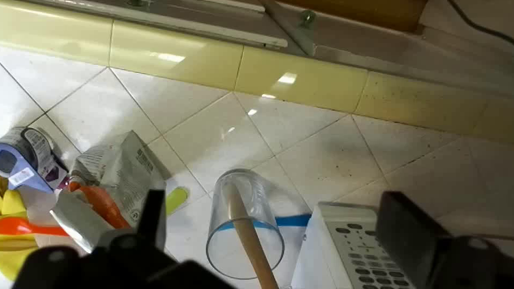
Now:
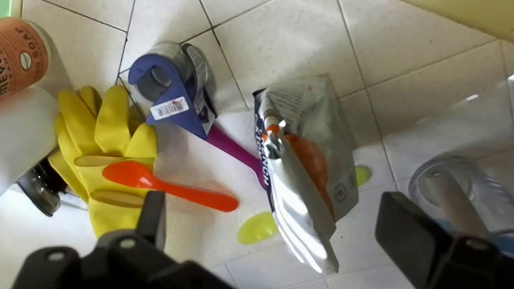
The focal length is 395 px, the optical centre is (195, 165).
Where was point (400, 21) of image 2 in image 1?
[165, 90]
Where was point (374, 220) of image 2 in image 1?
[206, 226]
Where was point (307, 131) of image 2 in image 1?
[104, 179]
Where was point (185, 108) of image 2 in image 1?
[31, 174]
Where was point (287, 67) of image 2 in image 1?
[105, 130]
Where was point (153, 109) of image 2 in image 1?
[10, 178]
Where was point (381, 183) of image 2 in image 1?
[198, 196]
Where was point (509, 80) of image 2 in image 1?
[249, 114]
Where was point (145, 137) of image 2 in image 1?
[11, 199]
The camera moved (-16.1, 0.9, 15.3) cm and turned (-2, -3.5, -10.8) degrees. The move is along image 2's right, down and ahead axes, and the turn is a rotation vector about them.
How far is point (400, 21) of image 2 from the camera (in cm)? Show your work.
In image 1: (165, 90)
Lens distortion: small
Without the rotation = (165, 90) rotated by (2, 3.5, 10.8) degrees = (205, 74)
Disparity in x = 205 - 400 = -195 px
Pixels from centre = 205 - 195 = 10 px
Depth = (focal length × move right - pixels from centre × move ahead) / disparity = (395 × (-16.1) - 10 × 15.3) / (-195) = (-6359.5 - 153) / (-195) = -6512.5 / (-195) = 33.4 cm
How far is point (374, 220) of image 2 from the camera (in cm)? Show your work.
In image 1: (206, 226)
Lens distortion: small
Without the rotation = (206, 226) rotated by (2, 3.5, 10.8) degrees = (220, 215)
Disparity in x = 220 - 374 = -154 px
Pixels from centre = 220 - 195 = 25 px
Depth = (focal length × move right - pixels from centre × move ahead) / disparity = (395 × (-16.1) - 25 × 15.3) / (-154) = (-6359.5 - 382.5) / (-154) = -6742 / (-154) = 43.8 cm
